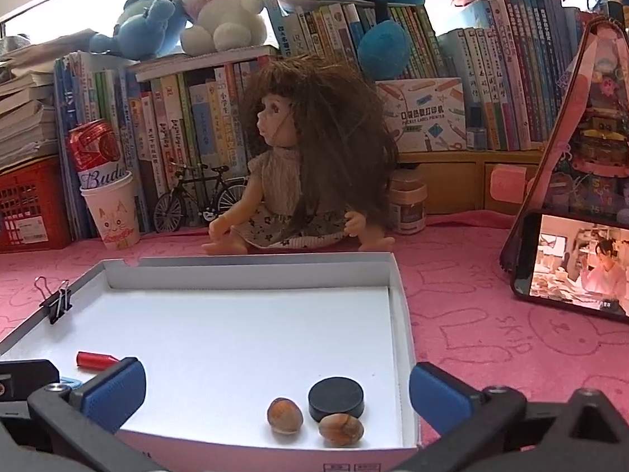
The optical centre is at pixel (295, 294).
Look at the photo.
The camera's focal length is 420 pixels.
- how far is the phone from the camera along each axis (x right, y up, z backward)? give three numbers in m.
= (0.268, -0.006, -0.284)
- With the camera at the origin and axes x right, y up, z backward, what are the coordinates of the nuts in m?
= (0.002, -0.086, -0.223)
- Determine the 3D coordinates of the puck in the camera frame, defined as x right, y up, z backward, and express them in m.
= (0.033, -0.081, -0.237)
